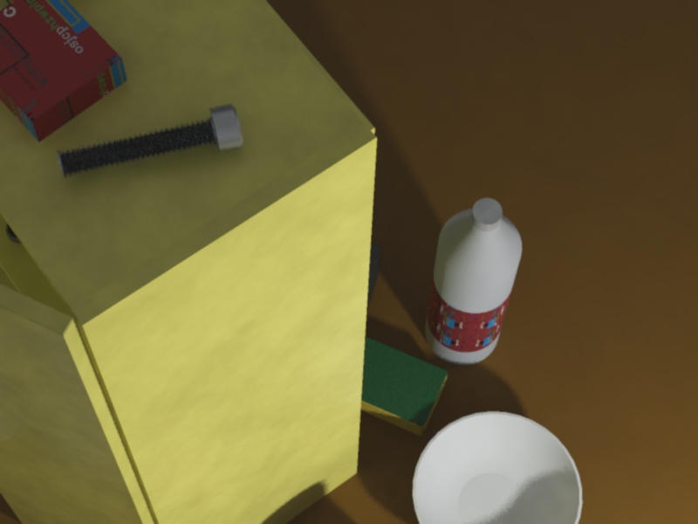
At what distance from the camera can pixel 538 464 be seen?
1.673 meters

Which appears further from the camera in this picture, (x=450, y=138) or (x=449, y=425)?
(x=450, y=138)

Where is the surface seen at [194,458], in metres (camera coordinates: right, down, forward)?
(-0.134, 0.169, 1.281)

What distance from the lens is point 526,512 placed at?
166.7cm

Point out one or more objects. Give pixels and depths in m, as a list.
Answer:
- sponge (400, 386): 1.692 m
- bolt (163, 141): 0.970 m

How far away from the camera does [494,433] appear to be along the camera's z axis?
5.502 ft

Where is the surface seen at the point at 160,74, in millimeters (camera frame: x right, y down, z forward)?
(-130, -129, 1019)

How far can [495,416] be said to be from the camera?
1.660 m

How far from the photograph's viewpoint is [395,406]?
5.515 feet

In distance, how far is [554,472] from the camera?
1.660 meters

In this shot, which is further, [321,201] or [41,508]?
[41,508]

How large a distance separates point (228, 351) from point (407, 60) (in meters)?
0.873

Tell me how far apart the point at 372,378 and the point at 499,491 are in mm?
191

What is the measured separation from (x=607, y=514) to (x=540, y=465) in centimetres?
9.4

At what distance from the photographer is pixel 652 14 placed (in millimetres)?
1961

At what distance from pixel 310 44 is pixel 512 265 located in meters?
0.535

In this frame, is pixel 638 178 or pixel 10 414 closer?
pixel 10 414

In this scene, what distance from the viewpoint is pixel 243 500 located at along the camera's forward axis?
1484 millimetres
